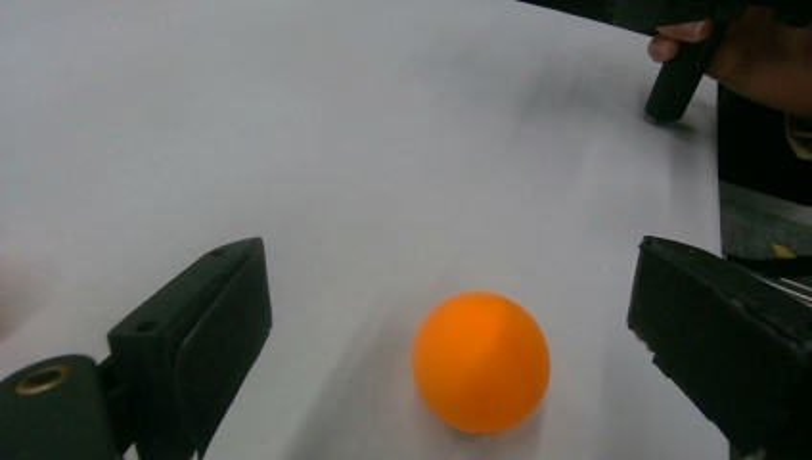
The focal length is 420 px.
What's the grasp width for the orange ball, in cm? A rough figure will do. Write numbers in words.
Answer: Four centimetres
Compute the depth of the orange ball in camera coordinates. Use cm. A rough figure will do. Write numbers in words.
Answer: Eleven centimetres
